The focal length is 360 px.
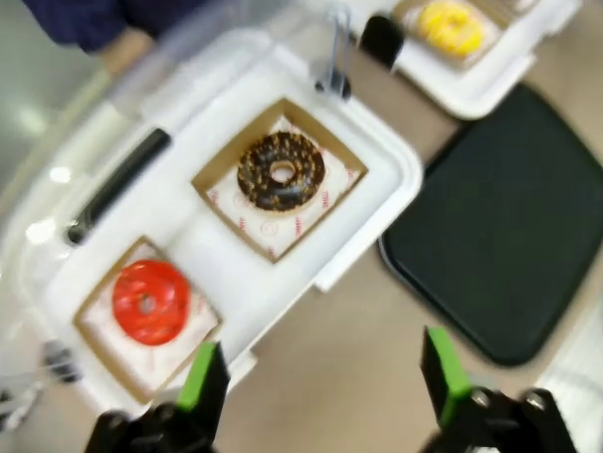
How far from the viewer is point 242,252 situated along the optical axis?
38.2cm

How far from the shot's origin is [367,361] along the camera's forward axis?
0.367m

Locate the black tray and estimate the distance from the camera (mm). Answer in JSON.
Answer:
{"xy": [506, 220], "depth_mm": 393}

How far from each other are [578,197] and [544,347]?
0.697ft

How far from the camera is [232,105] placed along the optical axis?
0.411 m

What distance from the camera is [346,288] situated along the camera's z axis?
1.249 feet

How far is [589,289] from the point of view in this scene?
1.232 feet

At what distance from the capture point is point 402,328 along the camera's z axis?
373 mm

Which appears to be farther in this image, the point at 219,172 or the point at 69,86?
the point at 69,86

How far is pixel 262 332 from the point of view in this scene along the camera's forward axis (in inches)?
14.11

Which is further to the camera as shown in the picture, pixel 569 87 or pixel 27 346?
pixel 569 87

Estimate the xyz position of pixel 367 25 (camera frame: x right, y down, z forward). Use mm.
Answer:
(77, -237, 375)

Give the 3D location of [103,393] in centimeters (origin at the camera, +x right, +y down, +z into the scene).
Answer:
(-22.8, 19.1, 34.1)

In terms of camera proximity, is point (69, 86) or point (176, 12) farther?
point (69, 86)

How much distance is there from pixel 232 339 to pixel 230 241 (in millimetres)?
105

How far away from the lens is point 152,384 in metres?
0.359

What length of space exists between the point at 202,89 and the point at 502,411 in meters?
0.221

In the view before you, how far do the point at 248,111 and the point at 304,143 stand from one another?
0.091 metres
